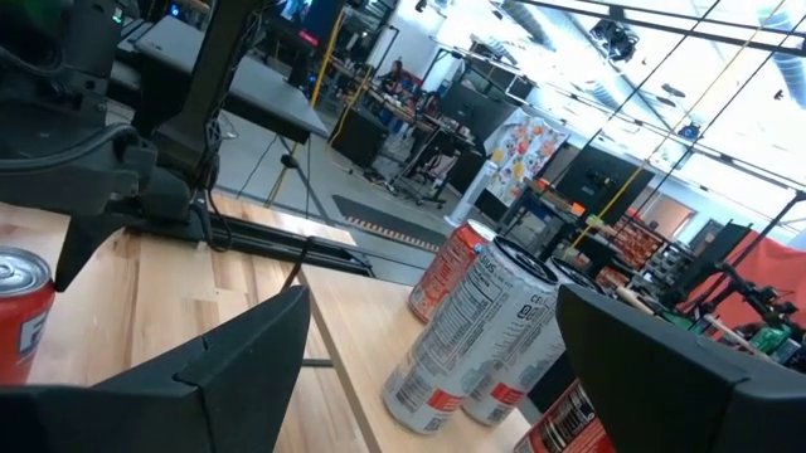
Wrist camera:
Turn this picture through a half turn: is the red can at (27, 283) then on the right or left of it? Right.
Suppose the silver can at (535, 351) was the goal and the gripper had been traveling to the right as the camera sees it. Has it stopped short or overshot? Stopped short.
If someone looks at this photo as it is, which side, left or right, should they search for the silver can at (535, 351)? Right.
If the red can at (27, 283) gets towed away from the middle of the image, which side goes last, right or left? Right.
